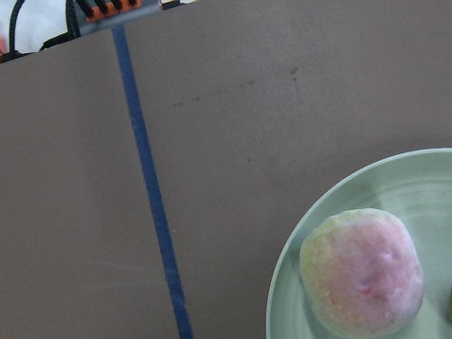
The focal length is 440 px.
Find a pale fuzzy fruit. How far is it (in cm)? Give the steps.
Pixel: (358, 260)
Edge pixels: (341, 213), (381, 334)
Apparent size = √((381 - 341)² + (334 - 213)²) = 127 px
True size ≈ 7.2 cm
Distance = focal length · true size / apparent size = 440 · 7.2 / 127 = 24.9 cm
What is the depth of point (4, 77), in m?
0.358
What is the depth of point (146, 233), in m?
0.330
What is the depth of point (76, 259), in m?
0.333
